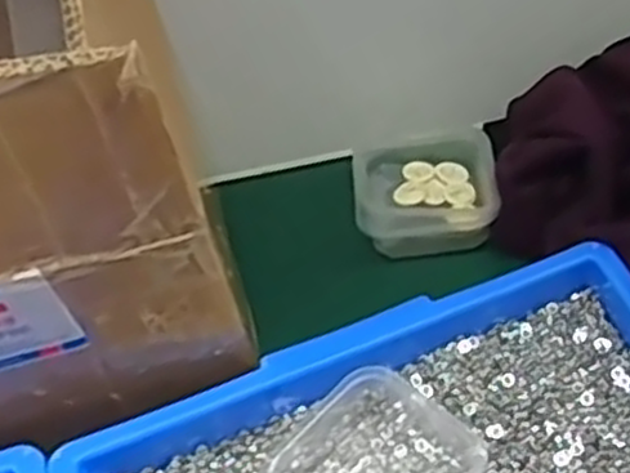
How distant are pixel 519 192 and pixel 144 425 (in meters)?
0.237

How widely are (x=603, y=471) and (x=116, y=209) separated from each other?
244 millimetres

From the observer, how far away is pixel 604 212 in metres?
0.490

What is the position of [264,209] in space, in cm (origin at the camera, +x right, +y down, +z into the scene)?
(-2.8, -1.5, 59.4)

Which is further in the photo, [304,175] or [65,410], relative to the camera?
[304,175]

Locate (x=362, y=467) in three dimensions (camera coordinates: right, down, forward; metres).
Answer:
(0.023, 0.111, 0.447)

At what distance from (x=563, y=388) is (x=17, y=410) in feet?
0.832

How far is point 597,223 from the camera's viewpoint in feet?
1.625

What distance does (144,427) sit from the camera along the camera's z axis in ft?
1.497

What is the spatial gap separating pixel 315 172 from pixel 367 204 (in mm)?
51

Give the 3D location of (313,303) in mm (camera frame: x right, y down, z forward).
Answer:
(1, 43, 602)

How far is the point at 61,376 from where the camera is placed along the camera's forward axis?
0.450 metres

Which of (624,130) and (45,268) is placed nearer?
(45,268)

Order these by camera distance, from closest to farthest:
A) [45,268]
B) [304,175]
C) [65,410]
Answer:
1. [45,268]
2. [65,410]
3. [304,175]

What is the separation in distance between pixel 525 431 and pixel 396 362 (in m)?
0.075

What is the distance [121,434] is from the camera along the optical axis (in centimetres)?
45.4

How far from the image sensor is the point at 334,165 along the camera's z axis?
0.569 metres

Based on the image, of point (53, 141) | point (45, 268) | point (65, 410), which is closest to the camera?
point (53, 141)

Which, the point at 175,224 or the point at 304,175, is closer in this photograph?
the point at 175,224

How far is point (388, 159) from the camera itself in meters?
0.588

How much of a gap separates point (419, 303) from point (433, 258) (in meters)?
0.098

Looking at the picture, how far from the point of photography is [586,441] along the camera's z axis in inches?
16.99

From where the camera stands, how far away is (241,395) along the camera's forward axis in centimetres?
46.3
